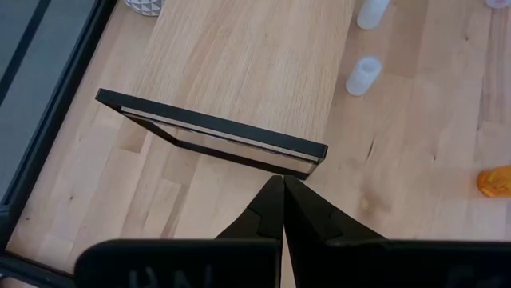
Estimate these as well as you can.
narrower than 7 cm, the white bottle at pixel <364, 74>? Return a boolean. True
